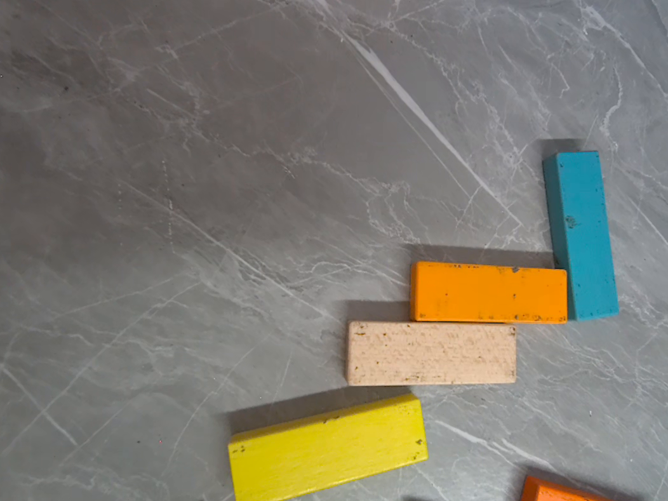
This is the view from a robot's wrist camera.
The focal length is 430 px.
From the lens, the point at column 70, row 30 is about 23 centimetres away.
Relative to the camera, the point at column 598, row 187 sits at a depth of 22 centimetres.
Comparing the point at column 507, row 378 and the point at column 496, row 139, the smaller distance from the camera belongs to the point at column 507, row 378.
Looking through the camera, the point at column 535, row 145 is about 24 centimetres away.
